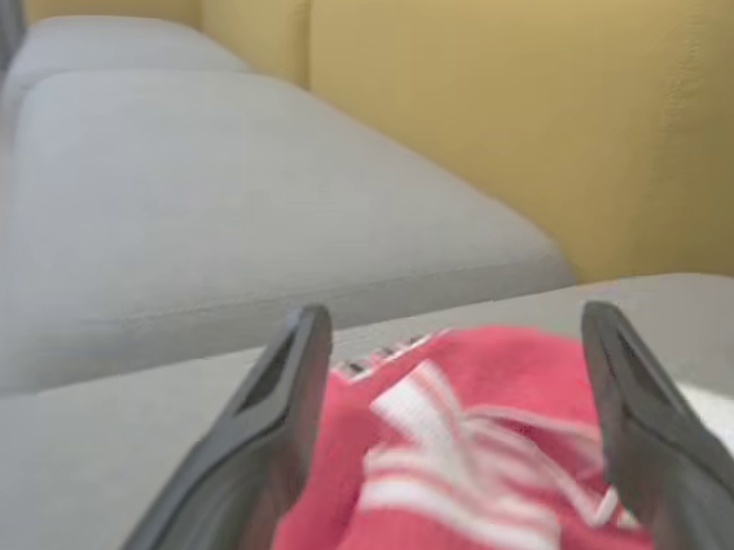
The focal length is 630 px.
From the lens, pixel x=246, y=316 is about 22 in away.
Pixel x=82, y=423 sits 13 in from the camera.
Relative to the camera, pixel x=194, y=42 sits at a depth of 77 in.
Seen from the camera, pixel x=83, y=249 lies at a depth of 23 in.
Checking pixel x=519, y=152 against pixel x=162, y=273, the farther from the camera turns out to be pixel x=519, y=152.
In this image, the depth of pixel x=585, y=518 is roughly 8 in.
